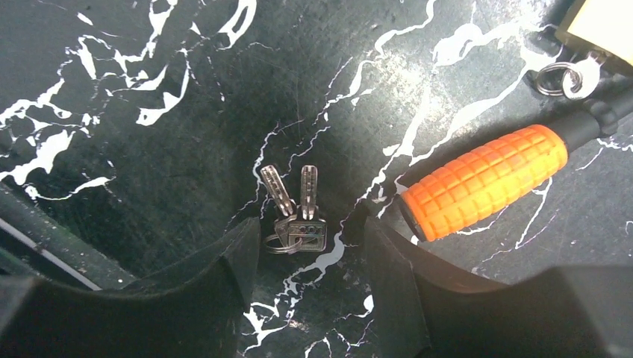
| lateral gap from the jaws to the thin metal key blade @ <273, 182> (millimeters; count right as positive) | -12 |
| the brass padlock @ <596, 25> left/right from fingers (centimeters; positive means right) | 11.0 |
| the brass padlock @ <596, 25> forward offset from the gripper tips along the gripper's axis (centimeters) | 3.4 |
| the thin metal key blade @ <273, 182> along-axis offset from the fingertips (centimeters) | 1.3 |
